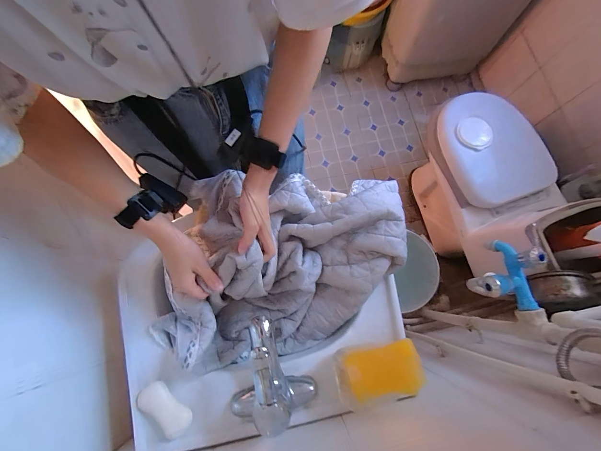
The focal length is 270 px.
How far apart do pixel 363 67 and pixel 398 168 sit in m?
0.626

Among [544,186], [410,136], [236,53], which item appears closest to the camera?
[236,53]

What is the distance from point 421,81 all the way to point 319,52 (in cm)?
144.8

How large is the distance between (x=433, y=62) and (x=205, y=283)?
1.568m

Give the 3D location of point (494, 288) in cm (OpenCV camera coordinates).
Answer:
(34.5, 11.1, 48.6)

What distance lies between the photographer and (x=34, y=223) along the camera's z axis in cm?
41.9

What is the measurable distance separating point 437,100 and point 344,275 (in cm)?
144.6

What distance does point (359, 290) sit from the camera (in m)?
0.451

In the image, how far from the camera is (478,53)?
140.9 centimetres

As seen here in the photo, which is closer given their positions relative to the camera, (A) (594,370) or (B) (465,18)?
(A) (594,370)

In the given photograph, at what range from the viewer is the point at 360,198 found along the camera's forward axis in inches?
17.55

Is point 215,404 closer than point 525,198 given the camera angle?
Yes

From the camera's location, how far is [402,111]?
1.477m

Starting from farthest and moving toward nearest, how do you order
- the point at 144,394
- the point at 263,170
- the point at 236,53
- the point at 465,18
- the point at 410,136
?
the point at 410,136
the point at 465,18
the point at 144,394
the point at 263,170
the point at 236,53

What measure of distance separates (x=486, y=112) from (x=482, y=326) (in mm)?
747

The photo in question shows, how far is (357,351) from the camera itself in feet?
1.380

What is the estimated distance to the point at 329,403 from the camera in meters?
0.436

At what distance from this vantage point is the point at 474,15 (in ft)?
3.608

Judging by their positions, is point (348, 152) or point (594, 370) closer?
point (594, 370)

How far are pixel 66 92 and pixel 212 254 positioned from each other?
10.39 inches

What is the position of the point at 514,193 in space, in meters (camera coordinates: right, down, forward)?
(0.702, -0.105, 0.898)

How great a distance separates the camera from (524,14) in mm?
1158

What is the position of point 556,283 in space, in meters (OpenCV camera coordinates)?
(0.587, 0.134, 0.627)
